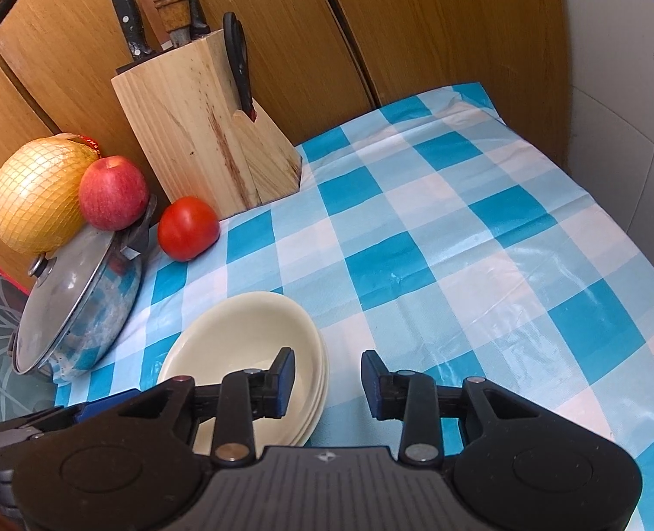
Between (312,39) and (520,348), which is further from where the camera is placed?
(312,39)

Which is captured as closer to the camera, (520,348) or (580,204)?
(520,348)

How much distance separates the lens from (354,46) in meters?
0.327

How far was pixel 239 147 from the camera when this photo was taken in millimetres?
302

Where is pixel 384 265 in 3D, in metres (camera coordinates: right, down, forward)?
(0.043, 0.000, 0.241)

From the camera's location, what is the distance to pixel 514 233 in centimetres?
21.2

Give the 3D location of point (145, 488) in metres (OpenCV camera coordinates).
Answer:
(-0.031, 0.038, 0.039)

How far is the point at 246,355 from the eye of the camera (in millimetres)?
182

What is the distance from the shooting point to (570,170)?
1.682ft

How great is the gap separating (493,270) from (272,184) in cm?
23.8

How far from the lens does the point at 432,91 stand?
0.376 meters

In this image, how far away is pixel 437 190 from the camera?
10.62 inches

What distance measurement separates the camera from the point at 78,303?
24.5cm

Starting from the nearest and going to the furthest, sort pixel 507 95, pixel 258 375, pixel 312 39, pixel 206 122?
pixel 258 375 → pixel 206 122 → pixel 312 39 → pixel 507 95

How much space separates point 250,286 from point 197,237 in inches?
3.58

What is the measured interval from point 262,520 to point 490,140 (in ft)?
1.159

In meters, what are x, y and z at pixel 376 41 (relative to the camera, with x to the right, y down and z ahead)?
(0.059, -0.274, 0.321)

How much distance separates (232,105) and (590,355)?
0.353 m

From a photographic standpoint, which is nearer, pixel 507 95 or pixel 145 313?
pixel 145 313

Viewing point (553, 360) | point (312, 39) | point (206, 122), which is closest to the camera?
point (553, 360)

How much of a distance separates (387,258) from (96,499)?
233 mm

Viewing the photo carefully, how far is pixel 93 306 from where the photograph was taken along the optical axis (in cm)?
26.3

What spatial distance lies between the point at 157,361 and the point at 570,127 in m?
0.747
